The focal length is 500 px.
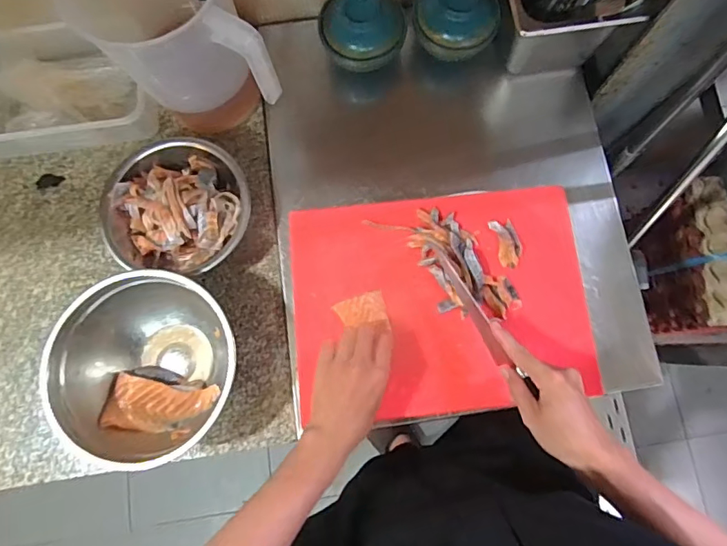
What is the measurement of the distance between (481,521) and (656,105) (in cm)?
72.1

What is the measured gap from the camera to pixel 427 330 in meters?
0.655

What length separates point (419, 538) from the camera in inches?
17.79

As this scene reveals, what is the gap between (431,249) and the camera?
25.26 inches

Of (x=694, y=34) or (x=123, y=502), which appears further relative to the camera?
(x=123, y=502)

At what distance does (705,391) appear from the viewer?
59.59 inches

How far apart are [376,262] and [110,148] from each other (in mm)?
439

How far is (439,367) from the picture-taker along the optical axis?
0.653 metres

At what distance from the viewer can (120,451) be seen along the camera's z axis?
60.9 centimetres

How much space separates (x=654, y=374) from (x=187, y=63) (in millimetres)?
708

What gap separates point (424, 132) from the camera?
76.5 centimetres

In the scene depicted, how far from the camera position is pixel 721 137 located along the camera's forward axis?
611 mm

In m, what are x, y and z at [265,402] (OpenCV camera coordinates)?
(-0.127, 0.167, 0.675)

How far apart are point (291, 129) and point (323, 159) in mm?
66

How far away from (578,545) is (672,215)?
94.0 cm

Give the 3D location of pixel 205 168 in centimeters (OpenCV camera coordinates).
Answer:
(-21.6, -14.6, 68.5)

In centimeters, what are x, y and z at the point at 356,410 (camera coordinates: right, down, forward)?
(-0.7, 14.7, 55.7)

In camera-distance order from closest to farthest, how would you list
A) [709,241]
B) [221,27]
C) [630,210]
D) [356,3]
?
[221,27] → [356,3] → [709,241] → [630,210]

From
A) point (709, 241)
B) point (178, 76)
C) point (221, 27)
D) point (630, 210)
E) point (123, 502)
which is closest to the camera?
point (221, 27)

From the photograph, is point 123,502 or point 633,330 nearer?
point 633,330

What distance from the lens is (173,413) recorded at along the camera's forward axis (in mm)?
657

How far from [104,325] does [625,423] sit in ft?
4.892

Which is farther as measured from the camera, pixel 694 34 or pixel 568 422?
pixel 694 34
